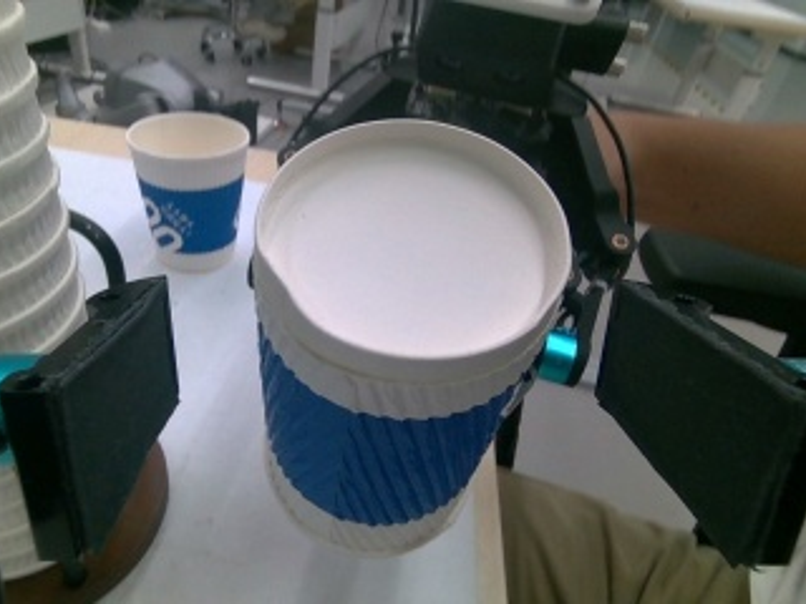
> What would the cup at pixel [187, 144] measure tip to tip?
0.113m.
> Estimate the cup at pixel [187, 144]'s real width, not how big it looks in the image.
0.063m.
